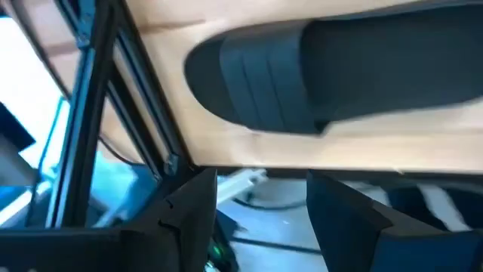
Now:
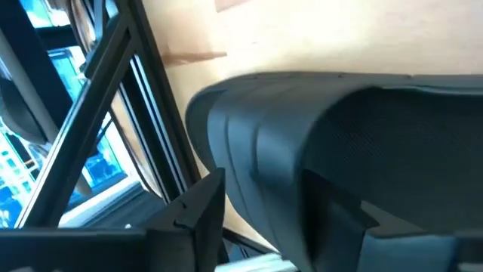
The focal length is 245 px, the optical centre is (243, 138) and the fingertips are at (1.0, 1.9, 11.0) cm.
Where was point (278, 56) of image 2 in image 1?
[246, 16]
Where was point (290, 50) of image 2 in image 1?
[248, 10]
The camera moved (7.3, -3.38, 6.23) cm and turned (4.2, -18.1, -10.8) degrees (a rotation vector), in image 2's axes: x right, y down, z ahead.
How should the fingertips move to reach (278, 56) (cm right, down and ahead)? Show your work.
In image 1: (246, 16)
Lens distortion: small
Corrected for the turn = (246, 16) rotated by (-4.2, 18.1, 10.8) degrees = (347, 40)
Shift in x = 347 − 278 = 69 px
Pixels from centre = 347 − 243 = 104 px
Depth = (focal length × move right − pixels from centre × move ahead) ÷ shift = (245 × 7.3 − 104 × 6.23) ÷ 69 = (1788.5 − 647.92) ÷ 69 = 1140.58 ÷ 69 = 16.5 cm
Right of the camera = (x − centre x) × depth ÷ focal length = (278 − 243) × 16.5 ÷ 245 = 2.4 cm
Down from the camera = (y − centre y) × depth ÷ focal length = (56 − 138) × 16.5 ÷ 245 = -5.5 cm
Offset = (right, down, depth) − fingertips = (2.4, -5.5, 16.5) − (1.0, 1.9, 11.0) = (1.4, -7.4, 5.5) cm
Between the fingers? no
